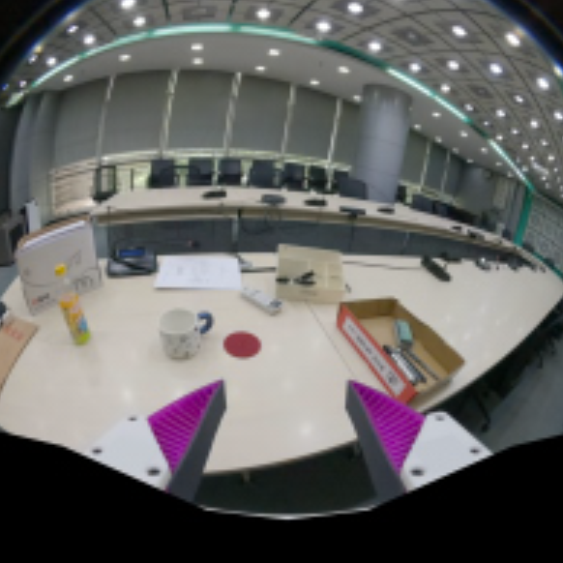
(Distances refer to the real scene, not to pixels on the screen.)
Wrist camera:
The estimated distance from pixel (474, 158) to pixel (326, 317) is 9.94 m.
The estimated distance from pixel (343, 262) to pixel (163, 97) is 5.09 m.
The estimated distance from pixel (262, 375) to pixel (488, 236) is 4.93 m.
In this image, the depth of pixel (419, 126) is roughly 5.54 m.
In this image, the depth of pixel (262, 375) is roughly 0.52 m.
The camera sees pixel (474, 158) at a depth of 6.26 m.
